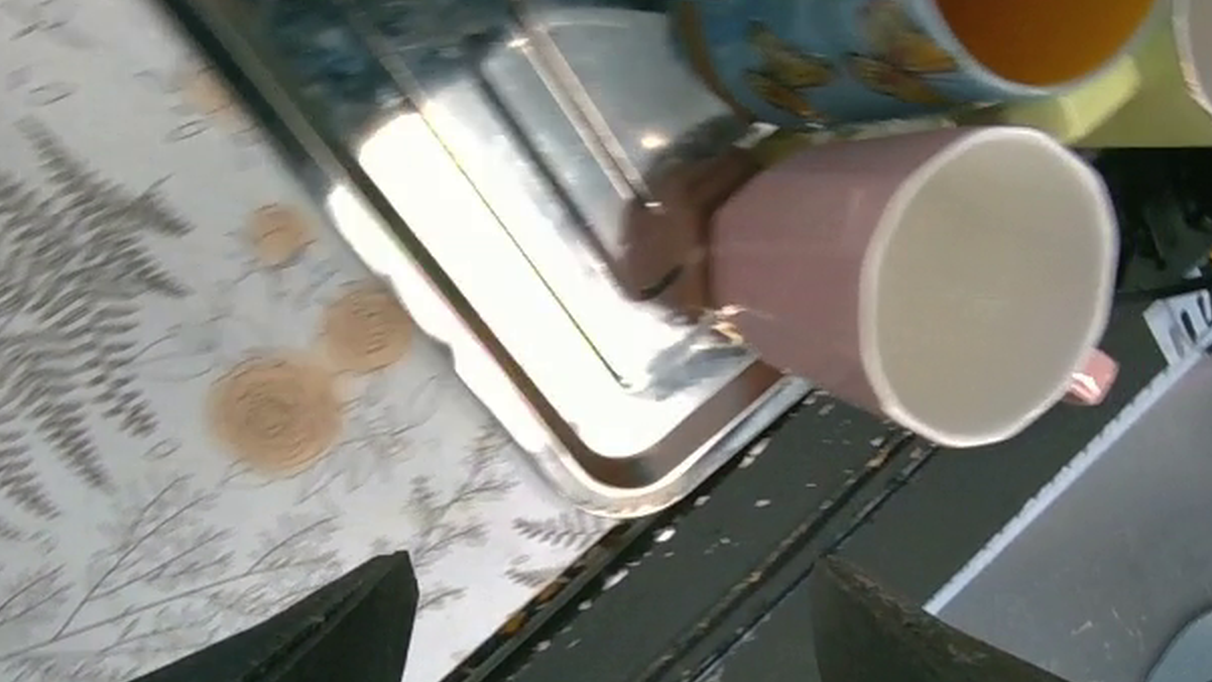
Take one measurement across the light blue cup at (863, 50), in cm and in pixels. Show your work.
Physical span ≈ 13.6 cm
Endpoints: (684, 50), (1124, 50)
Span in the image = 1124 - 684 = 440 px
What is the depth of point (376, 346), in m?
0.289
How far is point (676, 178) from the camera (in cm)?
30.6
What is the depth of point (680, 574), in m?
0.351
